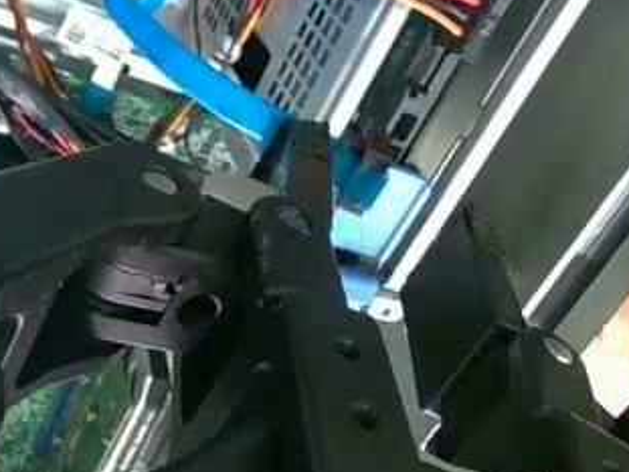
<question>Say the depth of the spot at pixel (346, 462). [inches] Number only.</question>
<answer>2.9</answer>
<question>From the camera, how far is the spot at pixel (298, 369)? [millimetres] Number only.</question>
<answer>83</answer>
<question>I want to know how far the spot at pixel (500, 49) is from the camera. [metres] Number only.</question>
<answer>0.197</answer>
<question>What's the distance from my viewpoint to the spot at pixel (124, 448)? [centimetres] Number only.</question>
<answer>33.4</answer>
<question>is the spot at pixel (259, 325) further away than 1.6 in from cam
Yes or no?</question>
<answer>yes</answer>
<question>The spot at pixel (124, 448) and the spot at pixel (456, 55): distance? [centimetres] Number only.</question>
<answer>22.3</answer>
